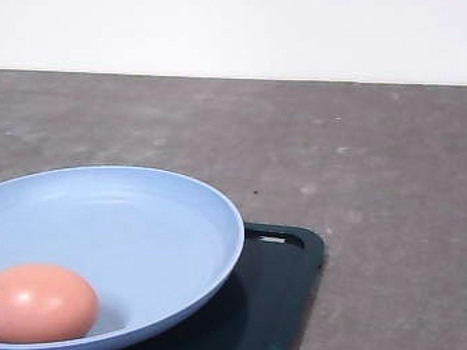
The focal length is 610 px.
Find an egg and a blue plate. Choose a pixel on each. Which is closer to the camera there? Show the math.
Egg: at (29, 303), depth ≈ 28.6 cm
Blue plate: at (150, 235), depth ≈ 39.8 cm
Comparison: 28.6 < 39.8
Answer: egg
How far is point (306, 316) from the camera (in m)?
0.338
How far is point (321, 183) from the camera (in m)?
0.481
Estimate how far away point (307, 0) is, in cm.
65.8
